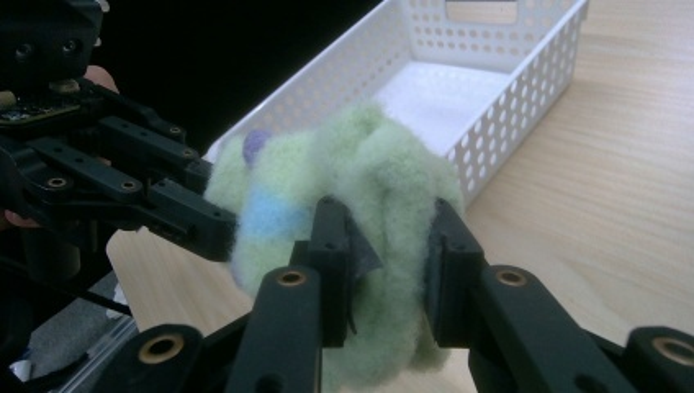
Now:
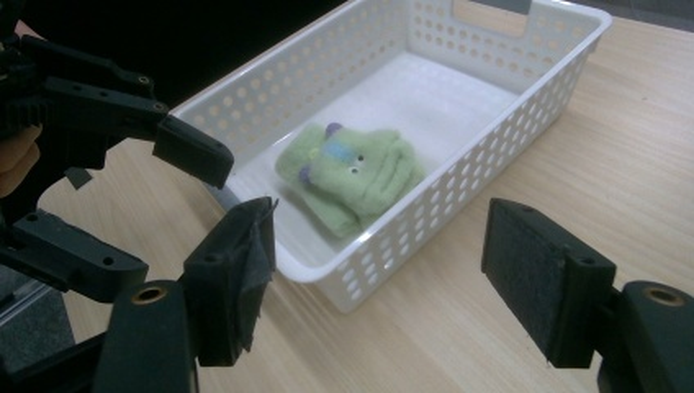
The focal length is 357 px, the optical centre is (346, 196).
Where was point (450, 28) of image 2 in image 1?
[449, 30]
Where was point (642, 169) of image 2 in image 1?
[660, 118]
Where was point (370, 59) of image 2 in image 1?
[379, 73]
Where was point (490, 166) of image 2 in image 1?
[504, 139]
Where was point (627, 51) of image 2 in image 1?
[625, 16]
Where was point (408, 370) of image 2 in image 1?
hidden
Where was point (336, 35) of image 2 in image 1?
[344, 55]
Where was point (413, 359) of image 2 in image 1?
hidden
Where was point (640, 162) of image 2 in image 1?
[657, 112]
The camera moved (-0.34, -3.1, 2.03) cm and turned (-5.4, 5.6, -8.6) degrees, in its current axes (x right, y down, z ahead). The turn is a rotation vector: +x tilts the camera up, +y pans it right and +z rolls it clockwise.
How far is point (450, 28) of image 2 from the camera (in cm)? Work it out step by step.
Match in image 1: (449, 30)
Lens distortion: small
With the camera's turn undone = (449, 30) rotated by (5.4, -5.6, 8.6) degrees = (443, 8)
Disparity in y = 8 - 28 = -20 px
Pixels from centre = 8 - 196 = -188 px
Depth = (focal length * move down - pixels from centre * move ahead) / disparity = (357 * (-3.1) - (-188) * 2.03) / (-20) = (-1106.7 - (-381.64)) / (-20) = -725.06 / (-20) = 36.3 cm
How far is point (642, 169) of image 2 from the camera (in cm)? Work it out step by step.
Match in image 1: (660, 118)
Lens distortion: small
With the camera's turn undone = (660, 118) rotated by (5.4, -5.6, 8.6) degrees = (618, 133)
Disparity in y = 133 - 169 = -36 px
Pixels from centre = 133 - 196 = -63 px
Depth = (focal length * move down - pixels from centre * move ahead) / disparity = (357 * (-3.1) - (-63) * 2.03) / (-36) = (-1106.7 - (-127.89)) / (-36) = -978.81 / (-36) = 27.2 cm
